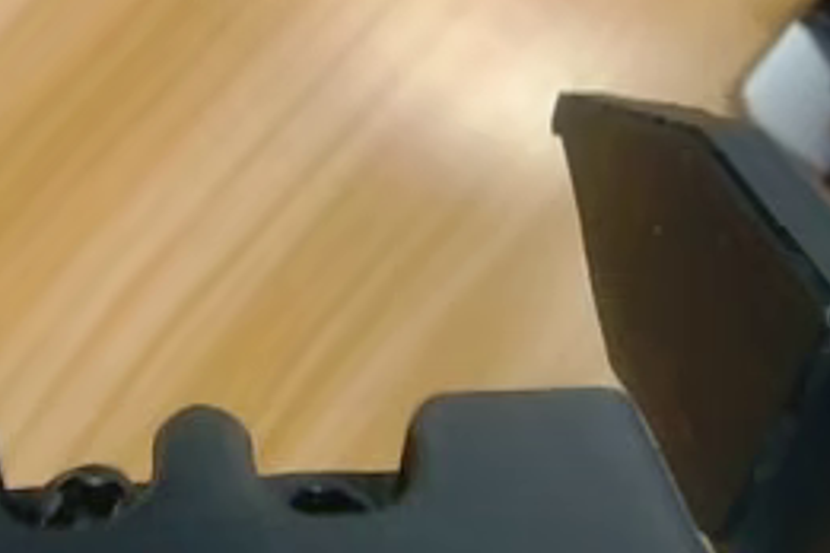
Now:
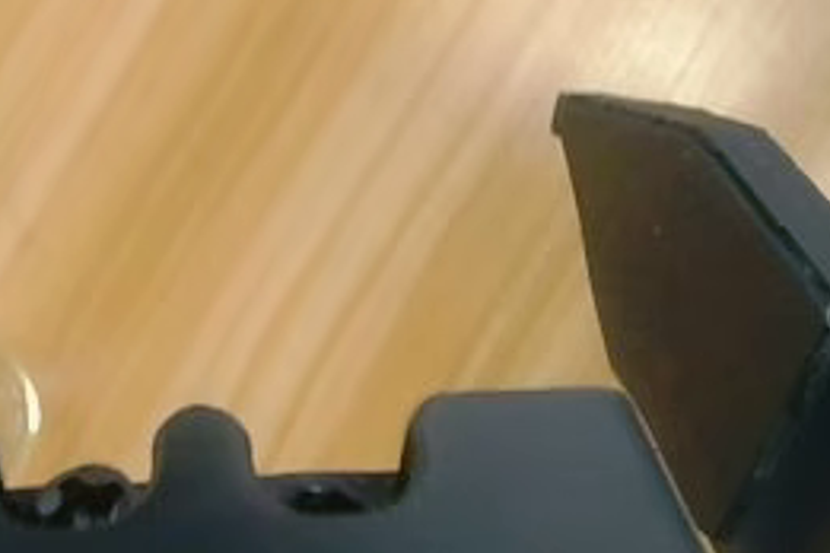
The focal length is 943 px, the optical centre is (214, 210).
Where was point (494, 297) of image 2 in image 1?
[338, 297]
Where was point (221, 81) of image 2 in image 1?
[118, 39]
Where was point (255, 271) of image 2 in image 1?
[119, 234]
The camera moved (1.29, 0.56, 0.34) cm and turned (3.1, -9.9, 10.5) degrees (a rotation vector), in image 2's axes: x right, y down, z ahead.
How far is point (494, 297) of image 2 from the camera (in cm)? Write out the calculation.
In image 1: (338, 297)
Lens distortion: small
Corrected for the turn = (338, 297) rotated by (-3.1, 9.9, -10.5) degrees = (529, 313)
Disparity in x = 529 - 494 = 35 px
Pixels from centre = 529 - 214 = 315 px
Depth = (focal length * move right - pixels from centre * move ahead) / disparity = (943 * 1.29 - 315 * 0.34) / 35 = (1216.47 - 107.1) / 35 = 1109.37 / 35 = 31.7 cm
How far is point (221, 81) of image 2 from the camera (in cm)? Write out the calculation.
In image 1: (118, 39)
Lens distortion: small
Corrected for the turn = (118, 39) rotated by (-3.1, 9.9, -10.5) degrees = (256, 97)
Disparity in x = 256 - 221 = 35 px
Pixels from centre = 256 - 214 = 42 px
Depth = (focal length * move right - pixels from centre * move ahead) / disparity = (943 * 1.29 - 42 * 0.34) / 35 = (1216.47 - 14.28) / 35 = 1202.19 / 35 = 34.3 cm
